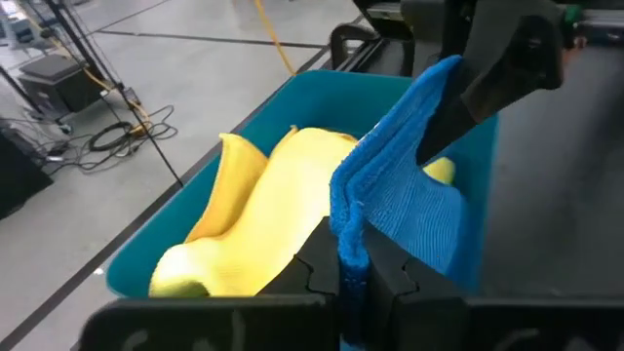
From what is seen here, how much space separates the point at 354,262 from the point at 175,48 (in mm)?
3400

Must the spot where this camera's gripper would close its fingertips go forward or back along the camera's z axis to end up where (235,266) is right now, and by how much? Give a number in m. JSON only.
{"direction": "forward", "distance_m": 0.151}

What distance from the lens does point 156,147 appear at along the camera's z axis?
1882 millimetres

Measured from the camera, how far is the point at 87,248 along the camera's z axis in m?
1.503

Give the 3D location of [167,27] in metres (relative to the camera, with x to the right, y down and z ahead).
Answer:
(-1.561, -1.597, 3.314)

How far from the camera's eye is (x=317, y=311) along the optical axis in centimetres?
3.5

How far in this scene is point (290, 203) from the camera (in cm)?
29.5

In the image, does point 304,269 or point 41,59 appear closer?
point 304,269

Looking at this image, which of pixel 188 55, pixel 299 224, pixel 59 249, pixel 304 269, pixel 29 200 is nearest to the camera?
pixel 304 269

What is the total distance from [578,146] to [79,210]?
6.809ft

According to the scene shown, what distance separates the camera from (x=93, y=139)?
212.5 cm

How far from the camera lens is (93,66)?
235.7cm

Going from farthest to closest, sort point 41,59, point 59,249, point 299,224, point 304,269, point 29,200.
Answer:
point 41,59
point 29,200
point 59,249
point 299,224
point 304,269

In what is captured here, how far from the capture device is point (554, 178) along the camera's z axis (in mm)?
253

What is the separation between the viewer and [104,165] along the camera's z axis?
1.930 metres

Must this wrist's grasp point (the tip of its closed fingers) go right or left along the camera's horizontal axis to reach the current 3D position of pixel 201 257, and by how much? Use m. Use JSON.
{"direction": "left", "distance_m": 0.104}

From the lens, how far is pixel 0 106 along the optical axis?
1.930 m

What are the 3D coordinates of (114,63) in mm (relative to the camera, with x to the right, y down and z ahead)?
(-1845, -1058, 2883)

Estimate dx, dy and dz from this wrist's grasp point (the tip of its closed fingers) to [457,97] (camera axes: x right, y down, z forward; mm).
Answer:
(65, -62, 56)

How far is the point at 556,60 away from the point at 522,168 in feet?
0.434

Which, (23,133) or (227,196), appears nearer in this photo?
(227,196)

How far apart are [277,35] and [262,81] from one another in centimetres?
76.1

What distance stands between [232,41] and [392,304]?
10.344ft

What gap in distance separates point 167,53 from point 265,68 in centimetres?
115.6

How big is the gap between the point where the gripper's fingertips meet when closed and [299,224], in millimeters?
172

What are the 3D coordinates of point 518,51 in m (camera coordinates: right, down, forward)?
(0.104, -0.065, 0.160)
